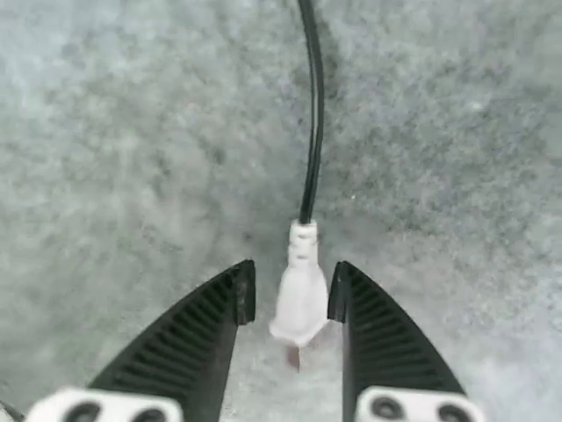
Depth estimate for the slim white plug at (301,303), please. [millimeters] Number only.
128
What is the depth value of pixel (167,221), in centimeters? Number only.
13.8
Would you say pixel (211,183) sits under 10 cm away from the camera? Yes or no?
no
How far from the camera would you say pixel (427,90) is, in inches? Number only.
4.5
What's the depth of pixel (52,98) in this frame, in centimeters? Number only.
12.1
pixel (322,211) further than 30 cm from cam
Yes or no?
no
